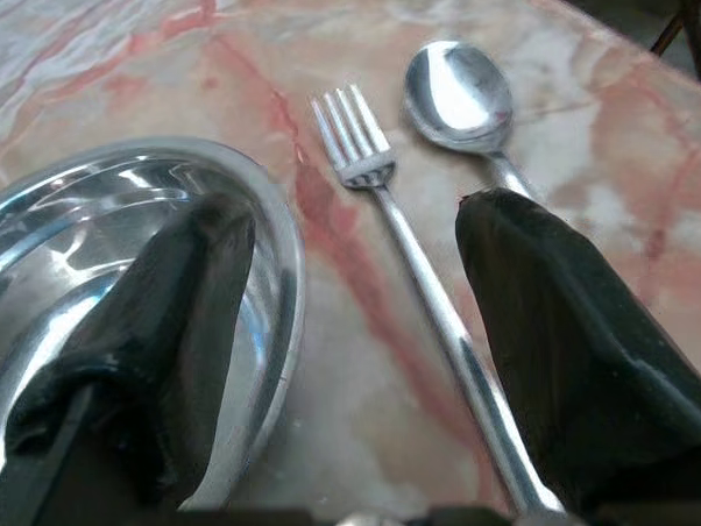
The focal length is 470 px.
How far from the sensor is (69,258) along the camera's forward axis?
0.541 ft

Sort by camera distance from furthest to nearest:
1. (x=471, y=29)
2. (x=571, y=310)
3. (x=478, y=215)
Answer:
1. (x=471, y=29)
2. (x=478, y=215)
3. (x=571, y=310)

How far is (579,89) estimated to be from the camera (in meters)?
0.196

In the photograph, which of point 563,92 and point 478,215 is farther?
point 563,92

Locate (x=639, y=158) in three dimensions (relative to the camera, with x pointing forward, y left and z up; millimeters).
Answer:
(170, -104, 37)

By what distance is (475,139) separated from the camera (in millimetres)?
177

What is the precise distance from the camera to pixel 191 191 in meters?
0.158

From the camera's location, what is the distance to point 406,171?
181 mm

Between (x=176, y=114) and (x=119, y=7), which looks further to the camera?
(x=119, y=7)

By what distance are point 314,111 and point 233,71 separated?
0.270ft

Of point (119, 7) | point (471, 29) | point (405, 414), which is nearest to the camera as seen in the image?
point (405, 414)

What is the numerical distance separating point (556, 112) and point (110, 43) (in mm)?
308

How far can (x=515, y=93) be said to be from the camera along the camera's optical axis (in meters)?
0.201

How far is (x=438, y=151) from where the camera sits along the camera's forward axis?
0.184 meters

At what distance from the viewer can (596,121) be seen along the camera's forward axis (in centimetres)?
18.4

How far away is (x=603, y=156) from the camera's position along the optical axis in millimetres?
173

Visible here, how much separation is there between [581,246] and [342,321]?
93 millimetres

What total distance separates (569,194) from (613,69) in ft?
0.251

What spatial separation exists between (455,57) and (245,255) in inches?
5.67

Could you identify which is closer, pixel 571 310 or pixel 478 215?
pixel 571 310

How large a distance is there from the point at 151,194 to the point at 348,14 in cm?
17.3

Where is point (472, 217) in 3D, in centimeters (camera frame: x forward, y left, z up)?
(9.2, -2.4, 0.9)

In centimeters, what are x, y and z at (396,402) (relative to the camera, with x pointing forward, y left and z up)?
(13.3, -1.3, -3.9)
